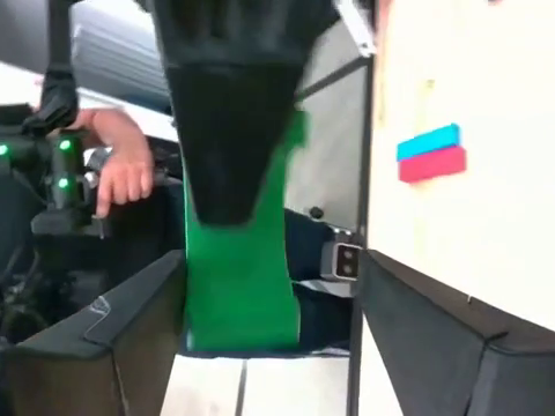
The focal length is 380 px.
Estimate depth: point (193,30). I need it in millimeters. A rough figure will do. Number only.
65

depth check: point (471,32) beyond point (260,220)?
yes

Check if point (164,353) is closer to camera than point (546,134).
yes

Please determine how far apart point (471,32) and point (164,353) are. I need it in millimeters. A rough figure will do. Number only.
489

